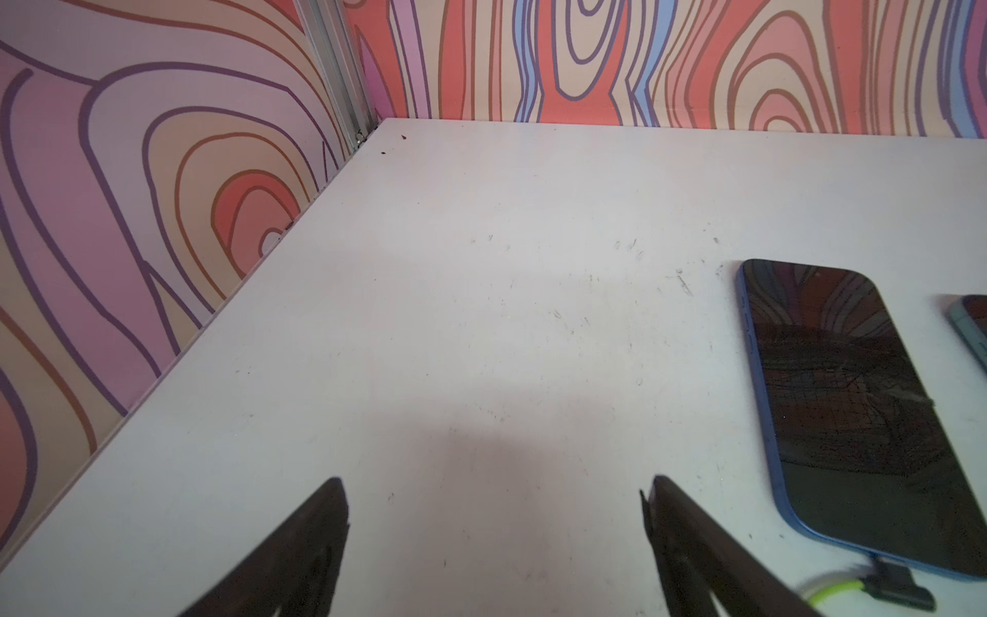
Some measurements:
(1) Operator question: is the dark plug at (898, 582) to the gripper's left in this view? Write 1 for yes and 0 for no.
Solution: 0
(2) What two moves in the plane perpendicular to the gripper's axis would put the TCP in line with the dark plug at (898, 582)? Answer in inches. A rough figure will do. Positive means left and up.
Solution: [-6, -2]
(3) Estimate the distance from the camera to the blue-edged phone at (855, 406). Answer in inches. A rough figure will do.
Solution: 6
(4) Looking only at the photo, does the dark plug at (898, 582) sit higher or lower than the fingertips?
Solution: lower
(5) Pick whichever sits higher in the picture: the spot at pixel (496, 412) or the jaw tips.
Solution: the spot at pixel (496, 412)
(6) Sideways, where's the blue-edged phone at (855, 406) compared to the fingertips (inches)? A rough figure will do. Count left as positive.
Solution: -7
